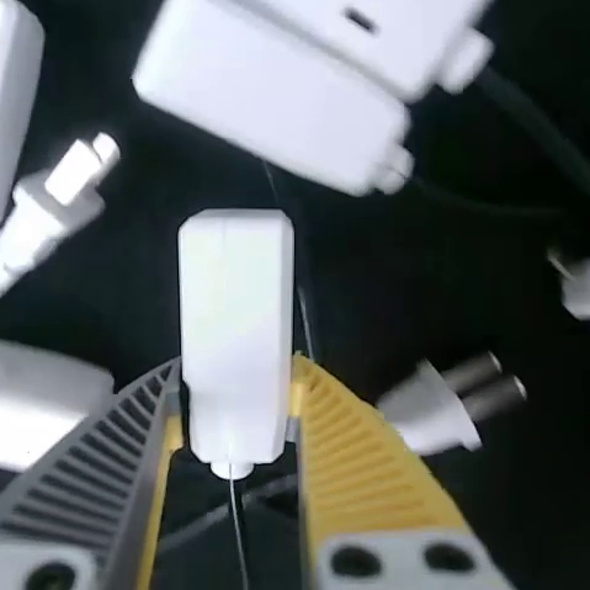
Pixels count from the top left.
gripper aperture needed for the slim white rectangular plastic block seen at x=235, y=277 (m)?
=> I'd say 0.023 m.
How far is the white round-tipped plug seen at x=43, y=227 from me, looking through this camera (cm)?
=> Somewhere near 12.4 cm.
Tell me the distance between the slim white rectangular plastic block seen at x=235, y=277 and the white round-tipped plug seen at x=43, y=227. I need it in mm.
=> 45 mm or so.
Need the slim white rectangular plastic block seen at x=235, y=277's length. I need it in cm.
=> Best guess, 5.9 cm.
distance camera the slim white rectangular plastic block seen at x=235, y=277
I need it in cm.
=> It's 11.2 cm away.
